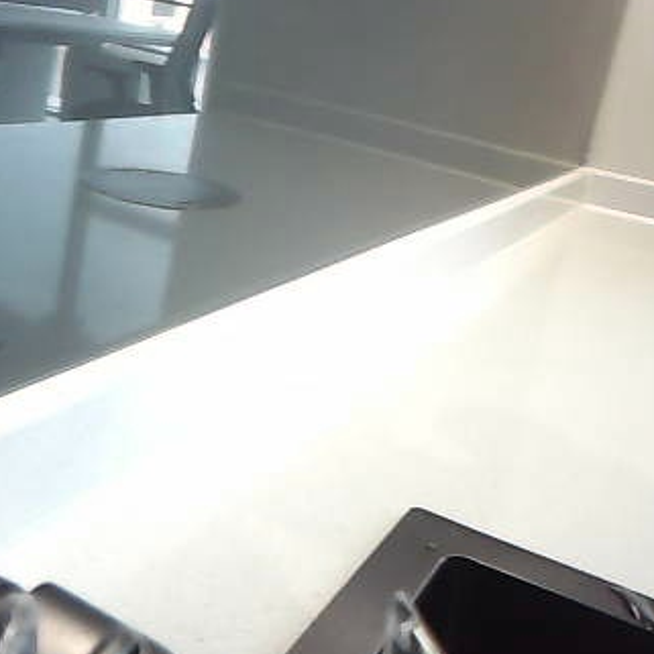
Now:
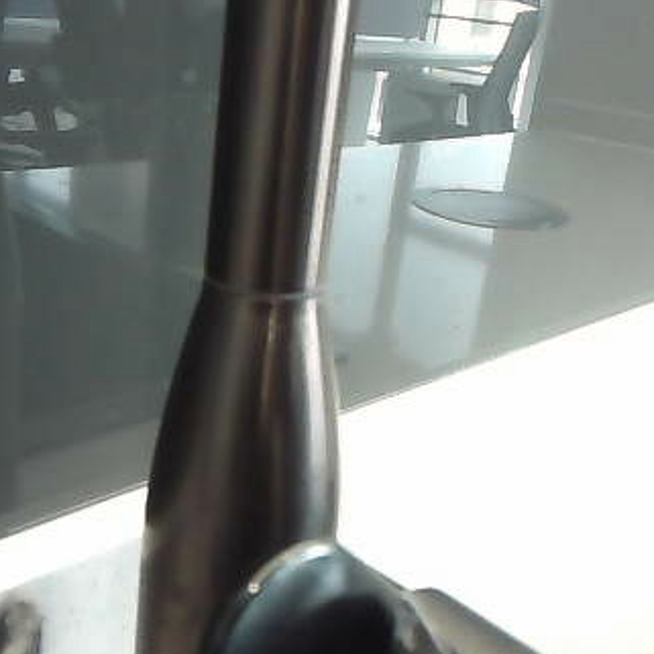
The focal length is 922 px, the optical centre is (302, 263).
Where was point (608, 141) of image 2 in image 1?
[280, 124]
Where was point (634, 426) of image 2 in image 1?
[295, 389]
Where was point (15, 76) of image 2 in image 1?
out of view
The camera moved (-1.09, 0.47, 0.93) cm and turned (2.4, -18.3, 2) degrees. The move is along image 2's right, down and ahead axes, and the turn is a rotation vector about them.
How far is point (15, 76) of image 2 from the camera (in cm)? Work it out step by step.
Same point in image 1: out of view, so can't triangulate
Depth by eye ~ 21.1 cm
